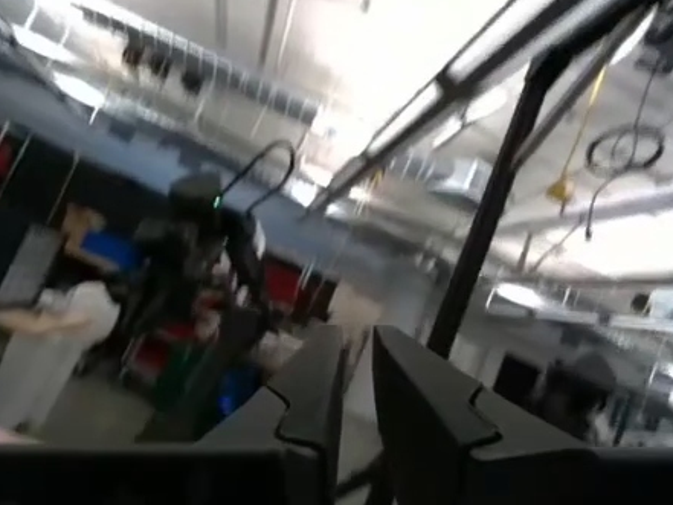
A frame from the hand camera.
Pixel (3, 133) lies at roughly 3.8 m from the camera.
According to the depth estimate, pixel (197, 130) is 4.1 m from the camera.
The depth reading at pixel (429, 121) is 2.0 m.
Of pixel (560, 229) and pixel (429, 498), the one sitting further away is pixel (560, 229).
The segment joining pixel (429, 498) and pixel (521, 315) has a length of 4.7 m.
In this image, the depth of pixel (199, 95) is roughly 4.0 m.
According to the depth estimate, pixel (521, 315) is 4.5 m from the camera.
